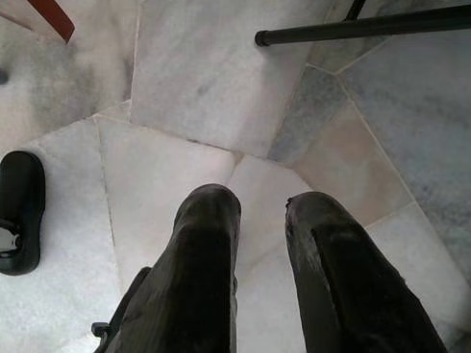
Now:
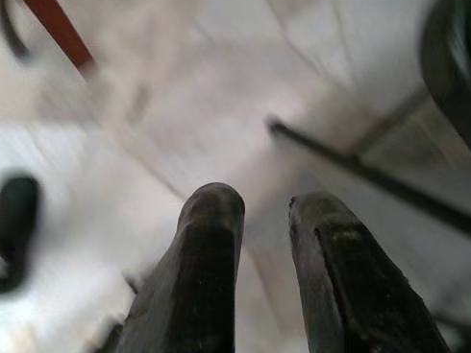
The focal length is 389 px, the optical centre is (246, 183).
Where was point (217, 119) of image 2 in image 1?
[206, 57]
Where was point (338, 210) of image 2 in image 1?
on the gripper
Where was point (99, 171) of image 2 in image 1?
[120, 153]
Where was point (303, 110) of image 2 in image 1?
[285, 12]
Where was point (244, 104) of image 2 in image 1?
[225, 31]
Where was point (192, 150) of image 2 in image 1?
[196, 96]
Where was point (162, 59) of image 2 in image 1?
[130, 23]
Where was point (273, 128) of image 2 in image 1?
[262, 40]
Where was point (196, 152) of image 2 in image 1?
[200, 96]
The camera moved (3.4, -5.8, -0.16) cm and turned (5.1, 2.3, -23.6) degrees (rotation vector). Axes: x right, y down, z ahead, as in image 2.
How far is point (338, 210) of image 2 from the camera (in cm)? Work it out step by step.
Match in image 1: it moves with the camera, so can't triangulate
Estimated depth ≈ 8.1 cm
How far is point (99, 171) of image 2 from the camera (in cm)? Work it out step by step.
Match in image 1: (120, 153)
Lens distortion: small
Without the rotation = (120, 153) rotated by (-5.1, -2.3, 23.6) degrees = (120, 135)
Parallax in y = 135 − 171 = -36 px
Pixels from centre = 135 − 183 = -48 px
Depth = (focal length × move down − pixels from centre × move ahead) / parallax = (389 × (-5.8) − (-48) × (-0.16)) / (-36) = (-2256.2 − 7.68) / (-36) = -2263.88 / (-36) = 62.9 cm
